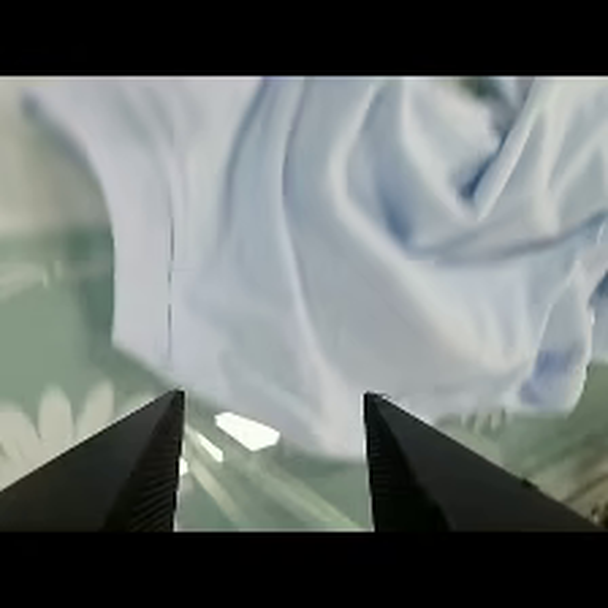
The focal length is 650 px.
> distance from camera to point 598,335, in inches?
Roughly 21.4 in
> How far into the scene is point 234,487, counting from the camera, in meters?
Roughly 0.342 m
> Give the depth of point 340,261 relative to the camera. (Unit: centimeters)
Roughly 34.8 cm
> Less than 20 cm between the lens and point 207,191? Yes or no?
No
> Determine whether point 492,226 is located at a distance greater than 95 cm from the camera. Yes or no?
No
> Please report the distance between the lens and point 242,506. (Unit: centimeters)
Roughly 34.9 cm
